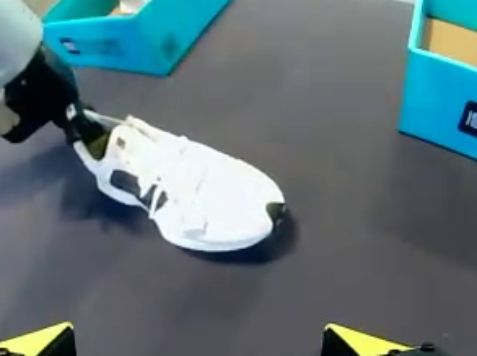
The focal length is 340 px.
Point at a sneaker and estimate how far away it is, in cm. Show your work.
Pixel: (184, 186)
Opposite edges: (158, 230), (195, 141)
Apparent size = sqrt((195 - 158)^2 + (230 - 141)^2) = 96 px
Physical size ≈ 11.1 cm
Depth = focal length * physical size / apparent size = 340 * 11.1 / 96 = 39.3 cm
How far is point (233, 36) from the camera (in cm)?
58.9
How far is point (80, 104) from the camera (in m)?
0.376
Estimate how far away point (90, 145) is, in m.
0.401
